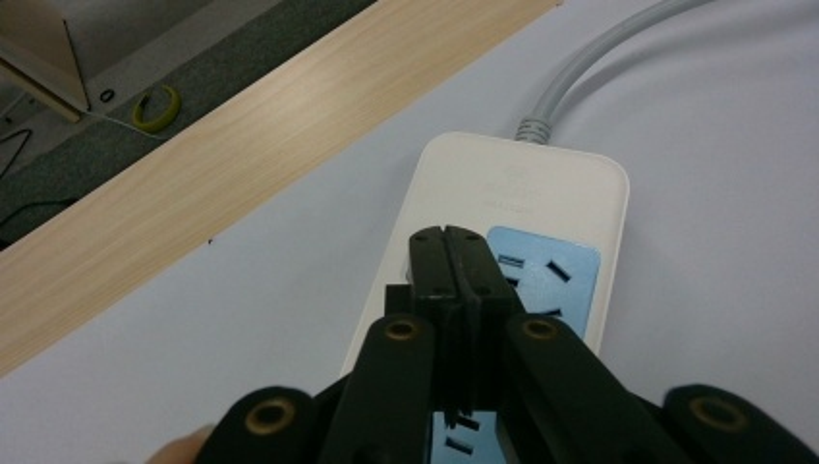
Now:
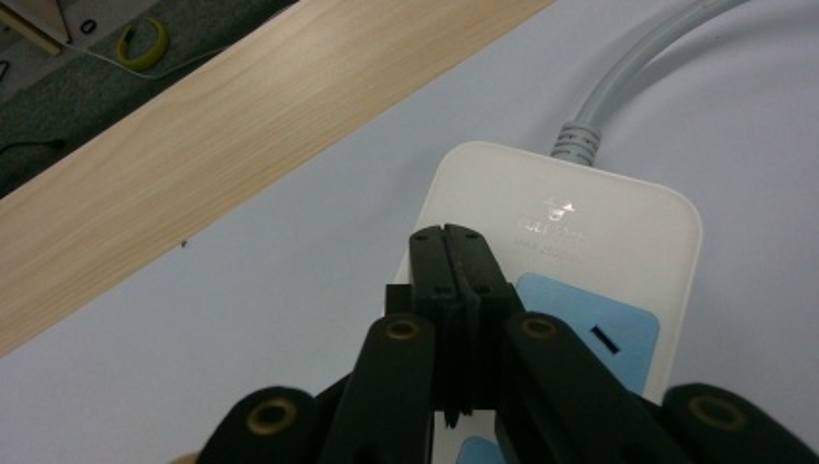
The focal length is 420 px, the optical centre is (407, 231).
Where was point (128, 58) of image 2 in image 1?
[142, 122]
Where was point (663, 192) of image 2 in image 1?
[597, 158]
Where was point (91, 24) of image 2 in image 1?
[110, 93]
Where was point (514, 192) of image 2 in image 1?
[482, 167]
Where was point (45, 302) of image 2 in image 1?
[82, 307]
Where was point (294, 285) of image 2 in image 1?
[305, 267]
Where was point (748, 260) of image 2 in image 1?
[681, 220]
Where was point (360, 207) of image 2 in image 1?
[360, 201]
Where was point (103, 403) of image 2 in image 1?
[137, 380]
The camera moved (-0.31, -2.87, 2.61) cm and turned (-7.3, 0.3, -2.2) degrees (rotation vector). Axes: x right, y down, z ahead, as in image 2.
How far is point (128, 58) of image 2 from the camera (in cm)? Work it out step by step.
Same point in image 1: (142, 122)
Lens distortion: small
Without the rotation = (142, 122) rotated by (7.3, -0.3, 2.2) degrees = (133, 51)
Parallax in y = 51 − 58 = -7 px, too small to triangulate
Depth ≈ 115.2 cm
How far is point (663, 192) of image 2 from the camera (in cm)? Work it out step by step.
Same point in image 1: (597, 158)
Lens distortion: small
Without the rotation = (597, 158) rotated by (7.3, -0.3, 2.2) degrees = (604, 109)
Parallax in y = 109 − 192 = -83 px
Pixels from centre = 109 − 231 = -122 px
Depth = (focal length × move down − pixels from centre × move ahead) ÷ parallax = (420 × (-2.87) − (-122) × 2.61) ÷ (-83) = (-1205.4 − (-318.42)) ÷ (-83) = -886.98 ÷ (-83) = 10.7 cm
